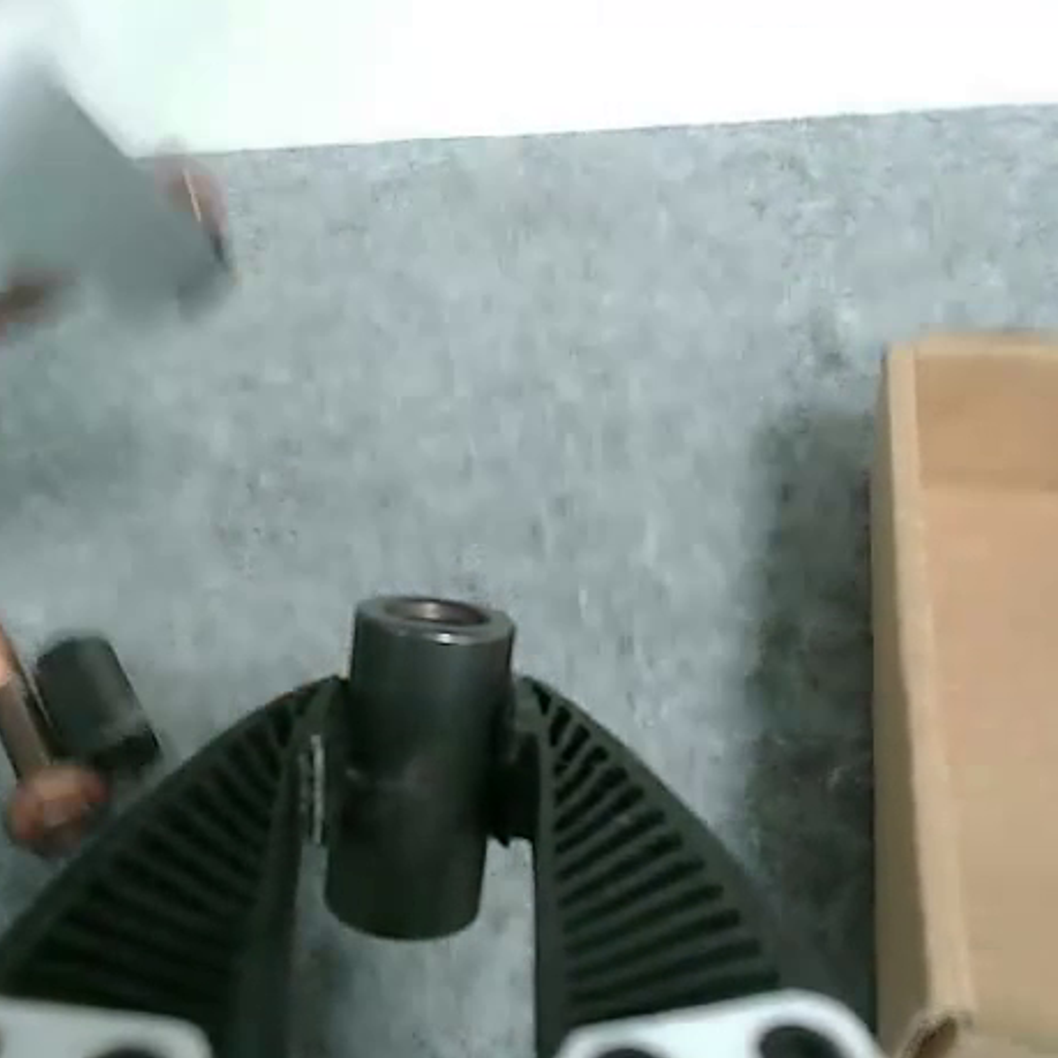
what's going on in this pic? A gripper with ribbed black fingers is holding a dark hollow cylinder upright over a mottled grey surface, with an open cardboard box on the right and some blurry items on the left.
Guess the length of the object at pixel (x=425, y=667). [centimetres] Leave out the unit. 4
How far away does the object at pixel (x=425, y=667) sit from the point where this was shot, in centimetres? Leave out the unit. 12
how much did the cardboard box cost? can't tell from the photo
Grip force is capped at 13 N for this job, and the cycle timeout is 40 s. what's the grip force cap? 13 N
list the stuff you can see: gripper fingers, dark cylinders, cardboard box, grey surface, blurry grey object
